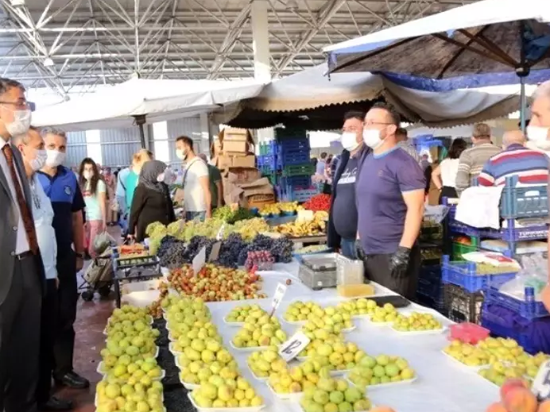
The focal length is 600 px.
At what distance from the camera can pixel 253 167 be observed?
8145mm

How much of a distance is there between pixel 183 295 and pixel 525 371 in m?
1.93

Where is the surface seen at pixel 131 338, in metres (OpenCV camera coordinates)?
(-0.63, 0.58, 2.55)

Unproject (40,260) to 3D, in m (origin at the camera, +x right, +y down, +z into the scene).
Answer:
(-1.12, 0.26, 2.74)

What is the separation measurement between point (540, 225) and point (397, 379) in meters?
2.15

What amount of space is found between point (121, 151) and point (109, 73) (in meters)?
5.70

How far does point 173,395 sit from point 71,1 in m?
16.8

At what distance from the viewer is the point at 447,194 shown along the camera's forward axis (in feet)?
23.3

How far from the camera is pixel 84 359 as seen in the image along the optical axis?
4.92 metres

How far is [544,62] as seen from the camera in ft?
21.0

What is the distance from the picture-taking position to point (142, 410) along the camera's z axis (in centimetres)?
186

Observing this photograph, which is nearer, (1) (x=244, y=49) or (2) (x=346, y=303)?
(2) (x=346, y=303)

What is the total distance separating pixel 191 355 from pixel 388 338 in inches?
35.4

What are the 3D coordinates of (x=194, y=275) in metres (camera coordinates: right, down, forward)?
(-0.52, 0.45, 3.80)

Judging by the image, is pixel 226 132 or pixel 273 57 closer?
pixel 226 132

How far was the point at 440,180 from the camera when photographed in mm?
9000

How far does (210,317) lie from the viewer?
9.69 ft

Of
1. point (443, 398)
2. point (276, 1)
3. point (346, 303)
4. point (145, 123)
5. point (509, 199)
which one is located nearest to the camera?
point (443, 398)

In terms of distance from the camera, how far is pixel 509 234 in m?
3.83

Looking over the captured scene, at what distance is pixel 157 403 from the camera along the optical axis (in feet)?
6.38

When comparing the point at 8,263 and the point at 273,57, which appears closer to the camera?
the point at 8,263

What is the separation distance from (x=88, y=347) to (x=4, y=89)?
3.29 meters

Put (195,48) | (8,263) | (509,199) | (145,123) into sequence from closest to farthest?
(8,263), (509,199), (145,123), (195,48)
